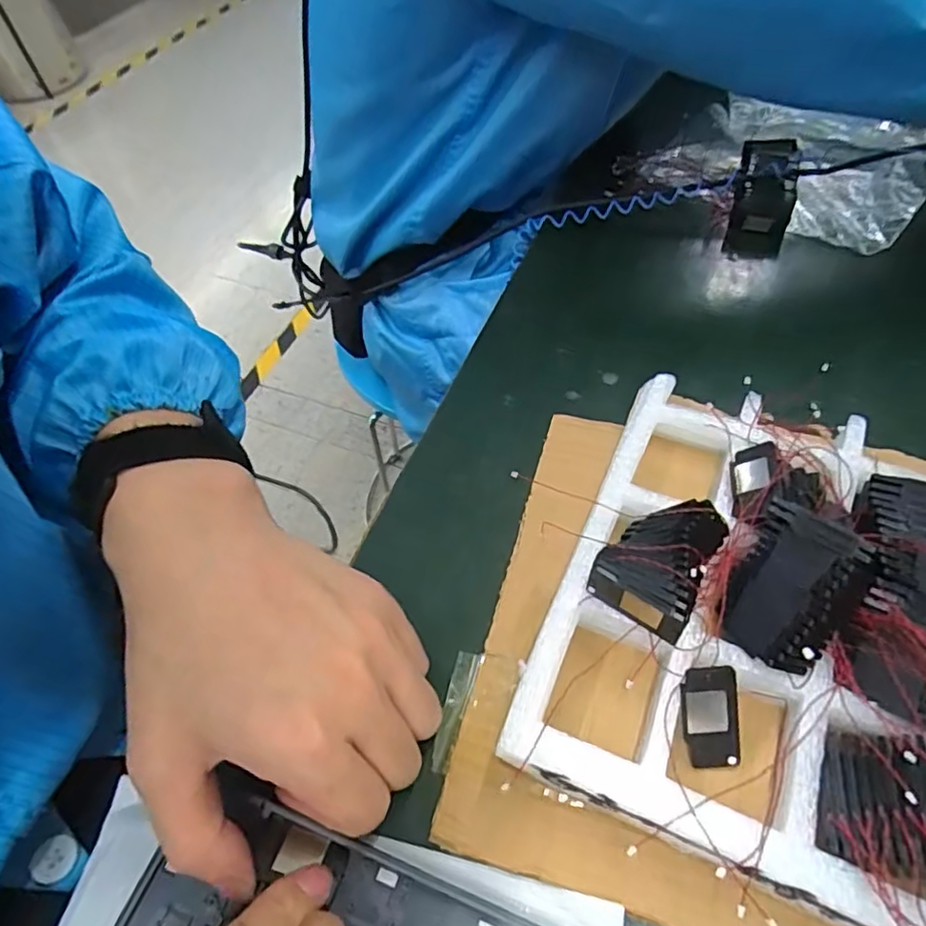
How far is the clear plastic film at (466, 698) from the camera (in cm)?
25.7
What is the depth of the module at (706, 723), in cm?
22.9
